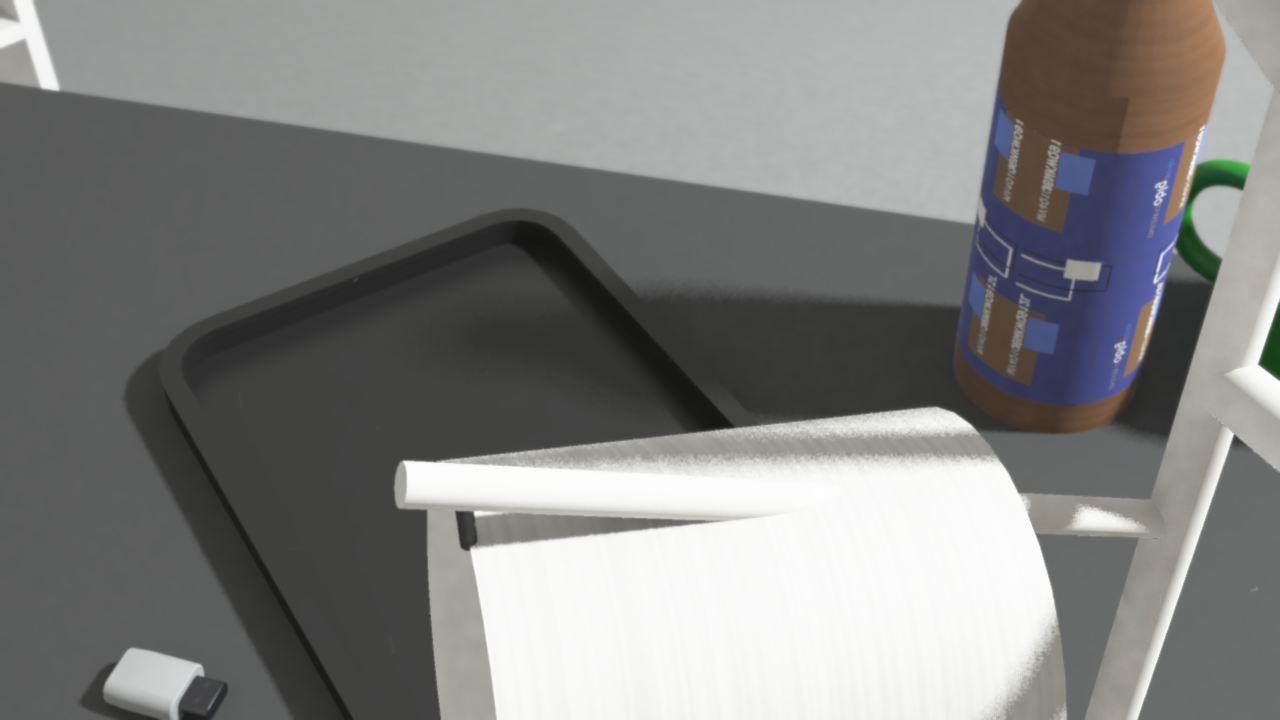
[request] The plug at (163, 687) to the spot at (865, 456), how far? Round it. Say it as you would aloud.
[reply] Thirteen inches.
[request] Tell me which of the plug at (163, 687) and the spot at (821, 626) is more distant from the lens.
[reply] The plug at (163, 687).
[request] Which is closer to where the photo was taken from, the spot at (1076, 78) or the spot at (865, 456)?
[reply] The spot at (865, 456).
